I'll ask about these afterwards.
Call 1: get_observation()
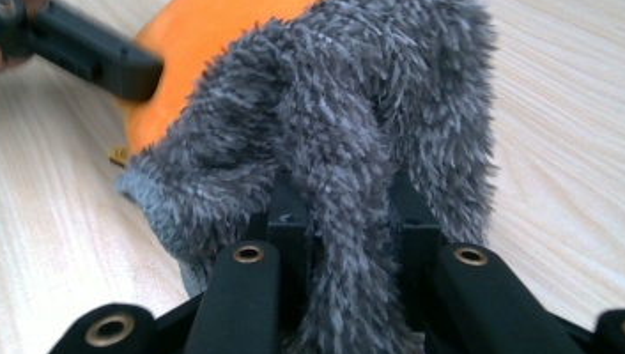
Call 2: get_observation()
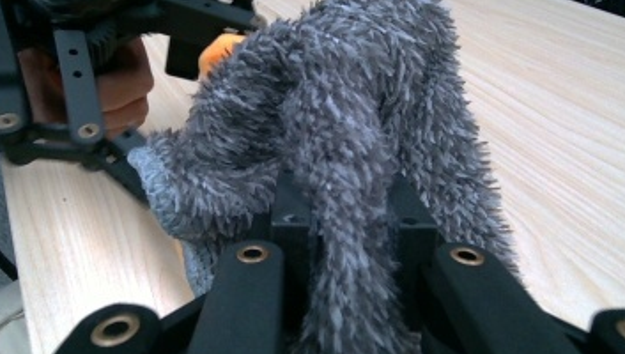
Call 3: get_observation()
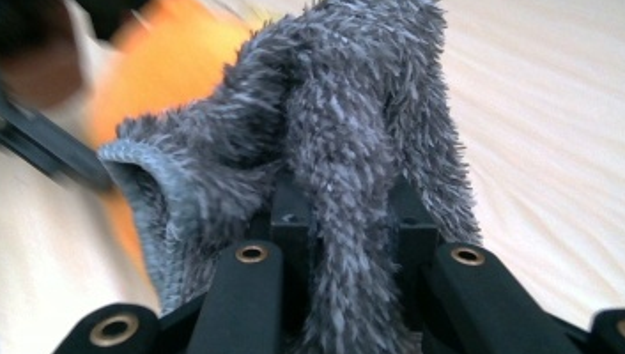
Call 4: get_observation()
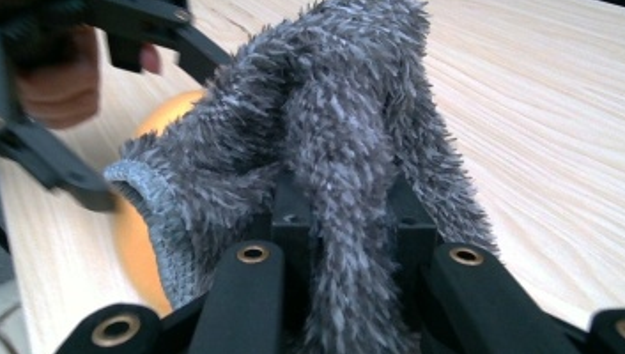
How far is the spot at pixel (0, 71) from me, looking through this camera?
It's roughly 13.9cm from the lens.
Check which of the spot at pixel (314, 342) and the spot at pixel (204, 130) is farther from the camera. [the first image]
The spot at pixel (204, 130), I'd say.
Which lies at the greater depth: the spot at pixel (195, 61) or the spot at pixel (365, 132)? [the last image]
the spot at pixel (195, 61)
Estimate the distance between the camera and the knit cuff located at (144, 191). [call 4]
That's 9.7cm.
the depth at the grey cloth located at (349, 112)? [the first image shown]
Somewhere near 8.5cm.
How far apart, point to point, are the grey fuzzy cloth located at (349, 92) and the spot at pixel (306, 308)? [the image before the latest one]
Close to 4.5cm.
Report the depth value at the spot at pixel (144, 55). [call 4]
19.0cm from the camera.
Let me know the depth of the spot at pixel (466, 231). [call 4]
It's roughly 10.9cm from the lens.
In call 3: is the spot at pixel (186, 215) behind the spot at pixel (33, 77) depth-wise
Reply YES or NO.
NO
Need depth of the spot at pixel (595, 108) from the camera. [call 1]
23.2cm or so.
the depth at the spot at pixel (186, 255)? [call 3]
Looks like 9.0cm.
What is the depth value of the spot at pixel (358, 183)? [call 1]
8.1cm or so.
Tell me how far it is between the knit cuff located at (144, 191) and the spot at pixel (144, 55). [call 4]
About 12.1cm.
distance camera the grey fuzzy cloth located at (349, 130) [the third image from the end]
Depth: 8.3cm.
